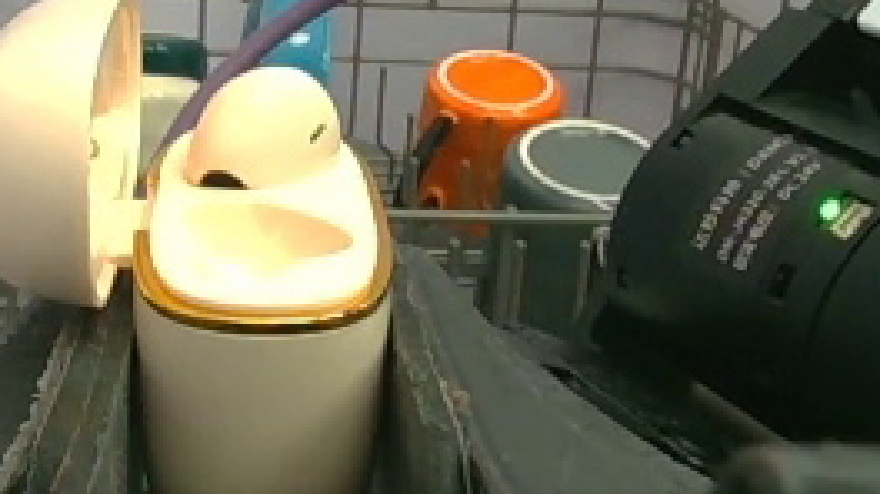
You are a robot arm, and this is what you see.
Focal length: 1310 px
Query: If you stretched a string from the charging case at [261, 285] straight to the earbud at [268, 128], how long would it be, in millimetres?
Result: 16
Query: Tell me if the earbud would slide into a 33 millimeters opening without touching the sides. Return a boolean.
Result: true
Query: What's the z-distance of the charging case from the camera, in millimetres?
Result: 107
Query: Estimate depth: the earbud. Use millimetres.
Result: 117
